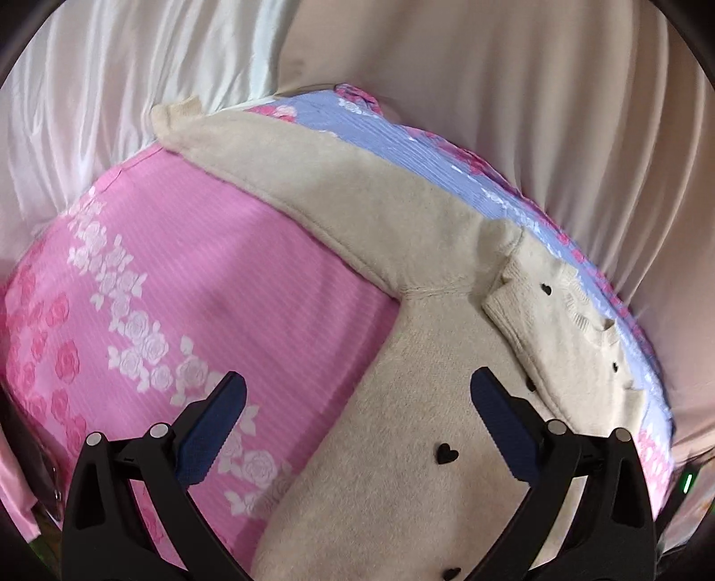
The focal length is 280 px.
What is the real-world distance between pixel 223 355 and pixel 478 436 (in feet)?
0.721

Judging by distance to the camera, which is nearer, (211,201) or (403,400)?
(403,400)

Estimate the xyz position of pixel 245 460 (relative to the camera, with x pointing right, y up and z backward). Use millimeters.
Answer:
(-78, -122, -160)

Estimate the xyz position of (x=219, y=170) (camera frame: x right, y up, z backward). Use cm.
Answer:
(-15.7, 13.9, -27.4)

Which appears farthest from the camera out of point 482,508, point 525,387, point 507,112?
point 507,112

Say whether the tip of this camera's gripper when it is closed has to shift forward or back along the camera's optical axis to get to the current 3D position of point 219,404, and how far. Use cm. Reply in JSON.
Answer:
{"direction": "back", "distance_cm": 4.8}

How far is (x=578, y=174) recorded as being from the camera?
12.09 inches

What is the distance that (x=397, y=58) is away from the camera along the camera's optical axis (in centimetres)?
33.4

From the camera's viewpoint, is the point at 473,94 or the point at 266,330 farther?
the point at 473,94

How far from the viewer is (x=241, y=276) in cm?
22.4

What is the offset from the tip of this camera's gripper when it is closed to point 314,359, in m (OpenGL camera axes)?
(-0.030, -0.019, -0.077)

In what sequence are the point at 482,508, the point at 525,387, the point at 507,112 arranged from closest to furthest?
the point at 482,508
the point at 525,387
the point at 507,112

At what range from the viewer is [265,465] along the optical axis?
162 mm

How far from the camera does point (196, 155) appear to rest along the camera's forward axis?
28.0 centimetres

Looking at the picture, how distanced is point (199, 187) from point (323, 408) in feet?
0.860

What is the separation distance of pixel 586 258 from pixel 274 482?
1.898ft

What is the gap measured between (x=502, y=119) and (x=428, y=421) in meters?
0.444

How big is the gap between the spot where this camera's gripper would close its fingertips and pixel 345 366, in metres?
0.084

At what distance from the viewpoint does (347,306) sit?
23.4 centimetres

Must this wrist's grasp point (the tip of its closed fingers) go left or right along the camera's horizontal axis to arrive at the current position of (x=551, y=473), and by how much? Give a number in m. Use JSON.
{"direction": "right", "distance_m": 0.050}

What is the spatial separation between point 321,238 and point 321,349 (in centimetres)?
10.3

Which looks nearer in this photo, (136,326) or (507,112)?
(136,326)

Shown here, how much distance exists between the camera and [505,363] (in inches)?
9.23

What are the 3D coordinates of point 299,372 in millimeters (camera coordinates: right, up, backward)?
(-41, -63, -200)

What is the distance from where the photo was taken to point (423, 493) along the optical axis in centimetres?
16.5

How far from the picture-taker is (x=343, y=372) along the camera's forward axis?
20.7cm

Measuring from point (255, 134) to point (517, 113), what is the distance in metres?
0.395
